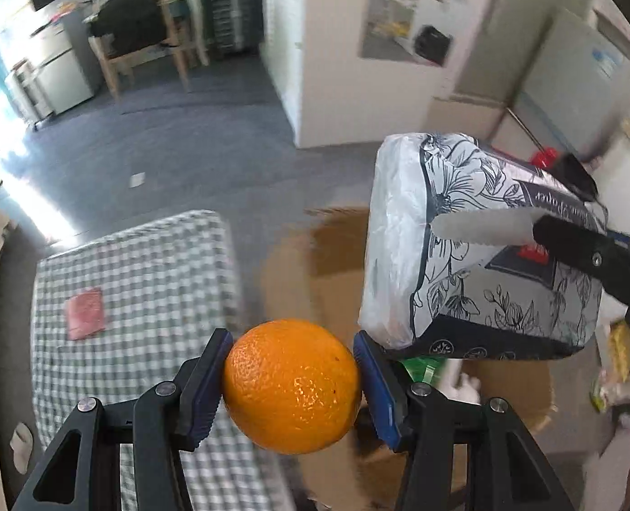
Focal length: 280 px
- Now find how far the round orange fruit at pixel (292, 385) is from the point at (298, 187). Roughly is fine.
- 105 cm
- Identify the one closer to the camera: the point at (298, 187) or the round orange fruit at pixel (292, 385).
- the round orange fruit at pixel (292, 385)
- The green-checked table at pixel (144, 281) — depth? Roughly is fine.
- 33 cm
